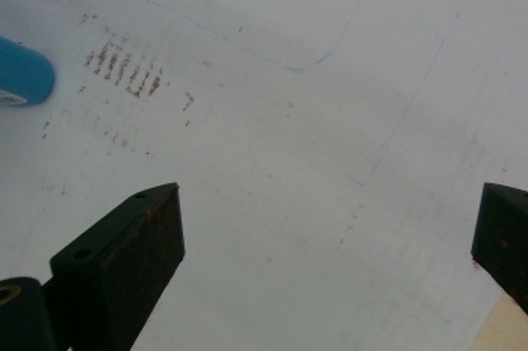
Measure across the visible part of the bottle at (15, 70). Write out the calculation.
Physical size ≈ 5.5 cm
Edge pixels: (15, 43), (15, 105)
Size in pixels = 105 − 43 = 62 px
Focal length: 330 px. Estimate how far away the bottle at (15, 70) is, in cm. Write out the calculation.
Depth = focal length × physical size ÷ size in pixels = 330 × 5.5 ÷ 62 = 29.3 cm
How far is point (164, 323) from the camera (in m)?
0.289
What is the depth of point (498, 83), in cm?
26.9
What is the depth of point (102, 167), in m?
0.304
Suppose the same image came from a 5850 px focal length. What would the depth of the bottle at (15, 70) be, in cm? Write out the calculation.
Depth = focal length × physical size ÷ size in pixels = 5850 × 5.5 ÷ 62 = 519.0 cm
